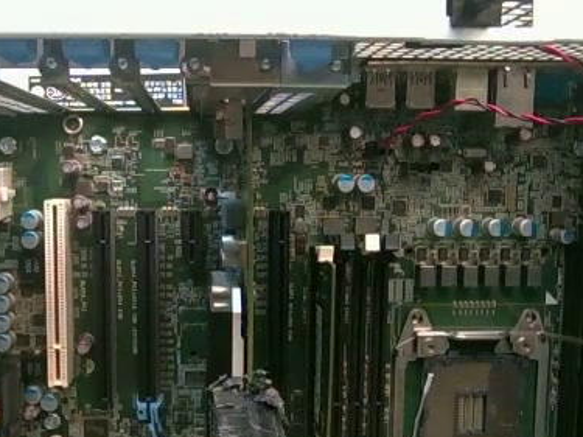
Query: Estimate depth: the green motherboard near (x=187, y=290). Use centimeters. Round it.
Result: 29 centimeters.
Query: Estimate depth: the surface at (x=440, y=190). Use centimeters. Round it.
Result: 30 centimeters.
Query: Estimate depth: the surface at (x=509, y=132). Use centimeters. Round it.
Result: 30 centimeters.
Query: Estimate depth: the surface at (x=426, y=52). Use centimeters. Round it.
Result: 25 centimeters.
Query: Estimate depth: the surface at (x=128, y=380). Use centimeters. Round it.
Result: 29 centimeters.
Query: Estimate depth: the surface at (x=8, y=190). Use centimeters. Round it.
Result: 26 centimeters.
